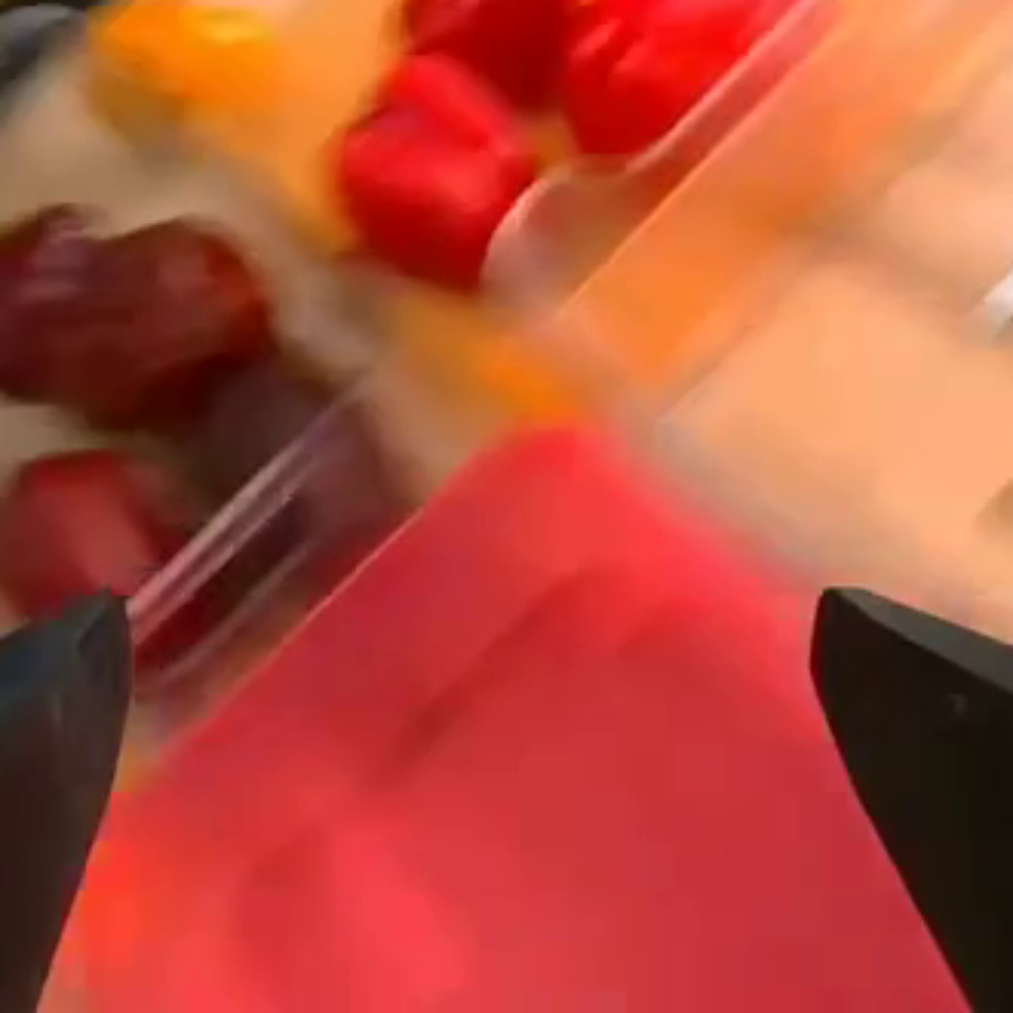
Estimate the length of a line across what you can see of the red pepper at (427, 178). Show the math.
Physical span ≈ 6.4 cm
Endpoints: (385, 258), (477, 85)
Span in the image = √((477 − 385)² + (258 − 85)²) = 196 px
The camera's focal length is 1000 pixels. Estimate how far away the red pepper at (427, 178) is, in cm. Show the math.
Distance = focal length × physical span ÷ span in the image = 1000 × 6.4 ÷ 196 = 32.7 cm
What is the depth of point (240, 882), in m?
0.298
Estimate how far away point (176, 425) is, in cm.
33.9
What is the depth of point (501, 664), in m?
0.295
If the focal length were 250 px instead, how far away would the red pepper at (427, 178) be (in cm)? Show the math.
Distance = focal length × physical span ÷ span in the image = 250 × 6.4 ÷ 196 = 8.2 cm
